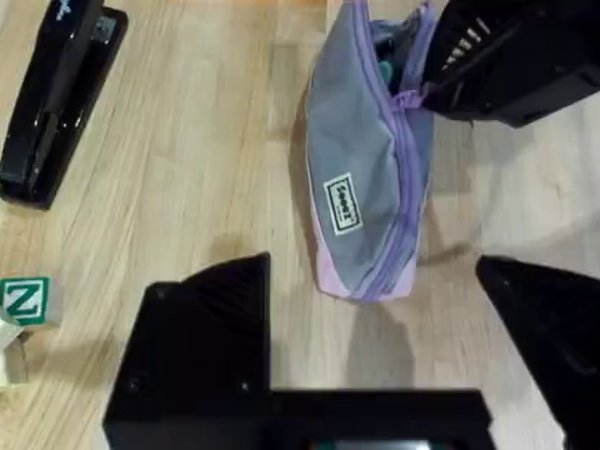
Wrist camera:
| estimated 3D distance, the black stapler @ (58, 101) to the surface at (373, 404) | 31.7 centimeters. |
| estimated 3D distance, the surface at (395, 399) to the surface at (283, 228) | 25.9 centimeters. |
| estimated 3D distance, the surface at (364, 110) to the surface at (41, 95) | 21.6 centimeters. |
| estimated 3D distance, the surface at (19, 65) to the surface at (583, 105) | 50.3 centimeters. |
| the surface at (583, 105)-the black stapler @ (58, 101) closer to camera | The black stapler @ (58, 101). |
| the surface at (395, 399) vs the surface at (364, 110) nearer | The surface at (395, 399). |
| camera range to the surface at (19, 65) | 35.7 centimeters. |
